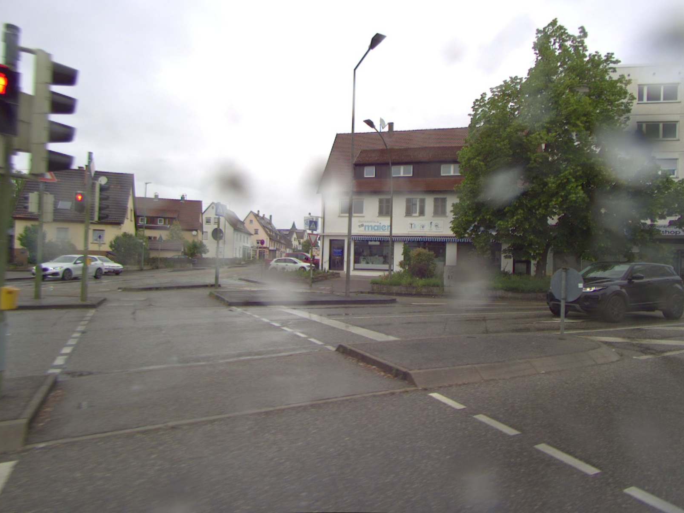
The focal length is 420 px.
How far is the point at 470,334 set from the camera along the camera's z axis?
7.24 metres

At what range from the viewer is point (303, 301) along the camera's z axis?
45.1ft

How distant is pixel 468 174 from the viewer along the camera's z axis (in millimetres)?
22984

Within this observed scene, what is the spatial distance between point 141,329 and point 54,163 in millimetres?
4619

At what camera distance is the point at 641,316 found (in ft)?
38.5

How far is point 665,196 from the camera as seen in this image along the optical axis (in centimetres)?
2198

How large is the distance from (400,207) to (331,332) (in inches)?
1029

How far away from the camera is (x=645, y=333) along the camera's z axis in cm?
889

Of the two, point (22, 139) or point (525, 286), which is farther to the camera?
point (525, 286)

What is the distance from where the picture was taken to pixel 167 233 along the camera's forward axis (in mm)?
61926

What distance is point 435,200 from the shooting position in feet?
107

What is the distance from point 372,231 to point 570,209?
14.8 meters

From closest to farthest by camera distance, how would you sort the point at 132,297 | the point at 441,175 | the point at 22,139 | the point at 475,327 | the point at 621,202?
the point at 22,139, the point at 475,327, the point at 132,297, the point at 621,202, the point at 441,175

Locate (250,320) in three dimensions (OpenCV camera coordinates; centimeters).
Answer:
(-200, 135, 918)

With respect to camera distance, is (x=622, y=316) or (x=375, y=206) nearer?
(x=622, y=316)

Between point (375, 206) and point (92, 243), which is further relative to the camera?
point (92, 243)

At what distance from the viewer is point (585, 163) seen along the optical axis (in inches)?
810

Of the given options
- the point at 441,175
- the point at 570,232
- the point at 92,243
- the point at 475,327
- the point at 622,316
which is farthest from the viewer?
the point at 92,243

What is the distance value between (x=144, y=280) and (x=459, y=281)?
15.9 metres

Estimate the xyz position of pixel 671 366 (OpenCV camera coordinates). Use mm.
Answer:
(4863, 1561, 6220)

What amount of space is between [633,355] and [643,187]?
16574 millimetres

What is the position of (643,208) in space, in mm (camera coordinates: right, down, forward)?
(14070, -2155, 19745)

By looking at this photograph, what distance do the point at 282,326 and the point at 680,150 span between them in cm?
3682
